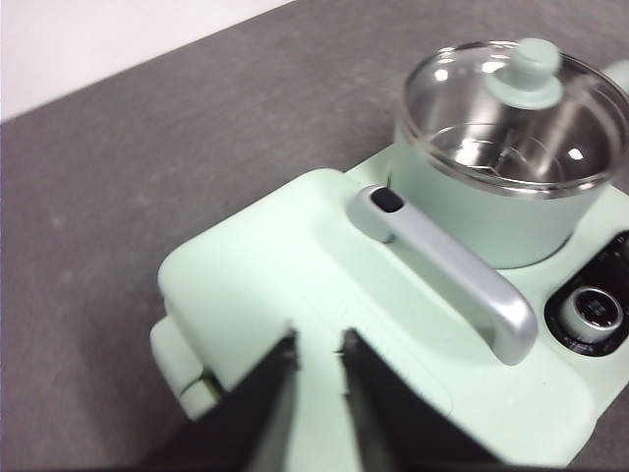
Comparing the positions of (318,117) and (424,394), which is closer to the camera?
(424,394)

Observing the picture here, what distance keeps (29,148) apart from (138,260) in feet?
0.729

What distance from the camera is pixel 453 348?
263 millimetres

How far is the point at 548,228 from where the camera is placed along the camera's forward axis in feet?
0.996

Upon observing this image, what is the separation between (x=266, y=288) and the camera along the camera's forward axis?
0.964ft

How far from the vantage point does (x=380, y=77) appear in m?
0.580

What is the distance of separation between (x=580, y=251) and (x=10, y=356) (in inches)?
18.05

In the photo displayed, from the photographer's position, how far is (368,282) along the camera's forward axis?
11.55 inches

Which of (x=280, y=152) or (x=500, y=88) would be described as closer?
(x=500, y=88)

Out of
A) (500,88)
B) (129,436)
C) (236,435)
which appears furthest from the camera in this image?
(129,436)

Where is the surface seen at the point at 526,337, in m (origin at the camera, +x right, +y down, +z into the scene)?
(0.112, 0.055, 0.245)

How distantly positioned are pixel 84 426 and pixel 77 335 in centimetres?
7.7

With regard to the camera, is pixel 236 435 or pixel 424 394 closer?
pixel 236 435

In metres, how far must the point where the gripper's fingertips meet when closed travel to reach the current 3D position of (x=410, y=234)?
0.162

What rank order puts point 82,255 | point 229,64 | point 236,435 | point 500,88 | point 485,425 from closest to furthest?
point 236,435 < point 485,425 < point 500,88 < point 82,255 < point 229,64

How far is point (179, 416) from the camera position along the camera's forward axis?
13.07 inches

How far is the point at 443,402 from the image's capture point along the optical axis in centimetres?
24.6

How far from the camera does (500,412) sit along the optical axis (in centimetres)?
24.1

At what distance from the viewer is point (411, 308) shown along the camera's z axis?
0.281 m

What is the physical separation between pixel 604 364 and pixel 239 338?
0.767ft

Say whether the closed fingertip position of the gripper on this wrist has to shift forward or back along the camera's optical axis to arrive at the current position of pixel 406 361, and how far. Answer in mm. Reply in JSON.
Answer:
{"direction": "forward", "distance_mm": 137}

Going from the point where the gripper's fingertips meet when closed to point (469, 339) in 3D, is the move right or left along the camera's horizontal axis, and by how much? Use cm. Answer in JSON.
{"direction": "right", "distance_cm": 8.6}

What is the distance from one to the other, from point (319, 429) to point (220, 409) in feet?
0.553

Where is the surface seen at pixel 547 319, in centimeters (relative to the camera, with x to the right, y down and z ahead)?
(15.6, 5.7, 31.0)

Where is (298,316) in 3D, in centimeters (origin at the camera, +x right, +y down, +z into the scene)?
(-1.5, 5.0, 28.2)

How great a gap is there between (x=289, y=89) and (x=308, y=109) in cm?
4.6

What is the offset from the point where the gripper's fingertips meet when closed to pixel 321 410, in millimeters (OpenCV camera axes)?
(-1, 67, 124)
